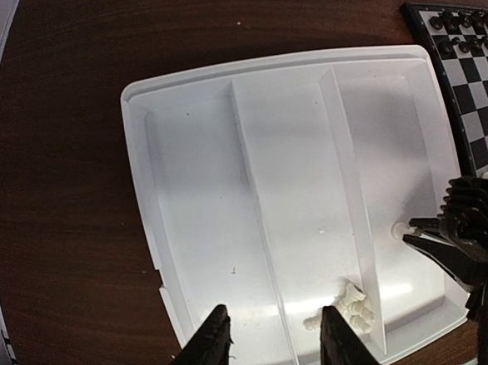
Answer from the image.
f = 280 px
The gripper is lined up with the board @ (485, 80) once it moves 259mm to the right and 83mm up.
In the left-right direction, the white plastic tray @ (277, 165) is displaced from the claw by 1mm to the right.
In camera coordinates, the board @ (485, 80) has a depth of 266mm.
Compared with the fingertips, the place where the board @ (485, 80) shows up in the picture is higher.
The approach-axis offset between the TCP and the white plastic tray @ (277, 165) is 150mm.
